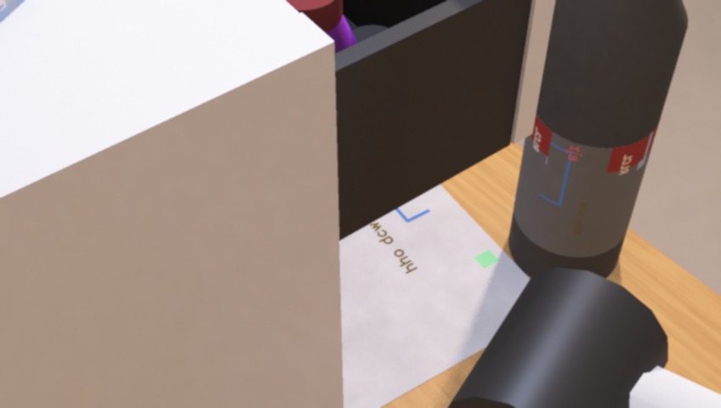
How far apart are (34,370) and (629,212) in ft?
1.710

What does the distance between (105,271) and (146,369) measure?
0.196 feet

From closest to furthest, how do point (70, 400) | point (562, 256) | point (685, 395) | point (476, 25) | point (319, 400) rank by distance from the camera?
point (685, 395), point (70, 400), point (476, 25), point (319, 400), point (562, 256)

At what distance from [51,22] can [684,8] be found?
43.8 centimetres

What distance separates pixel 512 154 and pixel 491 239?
100 mm

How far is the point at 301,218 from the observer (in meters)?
0.366

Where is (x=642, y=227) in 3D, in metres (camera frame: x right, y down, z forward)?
(0.484, 0.040, 1.767)

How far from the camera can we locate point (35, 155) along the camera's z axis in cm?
28.6

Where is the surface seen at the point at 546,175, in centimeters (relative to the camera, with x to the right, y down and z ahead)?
(13.0, -2.0, 72.0)

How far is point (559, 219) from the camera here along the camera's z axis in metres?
0.740

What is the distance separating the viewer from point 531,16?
42.7cm

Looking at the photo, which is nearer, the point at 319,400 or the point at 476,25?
the point at 476,25

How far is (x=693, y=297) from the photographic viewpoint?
2.594 ft

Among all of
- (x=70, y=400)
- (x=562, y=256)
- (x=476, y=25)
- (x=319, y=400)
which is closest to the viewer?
(x=70, y=400)

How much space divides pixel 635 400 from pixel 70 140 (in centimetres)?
18.6

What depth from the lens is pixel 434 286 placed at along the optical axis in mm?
797

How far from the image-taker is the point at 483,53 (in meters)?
0.424

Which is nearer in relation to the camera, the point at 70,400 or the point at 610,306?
the point at 610,306

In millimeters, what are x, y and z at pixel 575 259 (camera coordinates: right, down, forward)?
(160, 42, 768)

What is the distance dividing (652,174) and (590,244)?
1.155 meters

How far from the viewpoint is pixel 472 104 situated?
0.443 m

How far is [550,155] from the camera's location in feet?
2.311
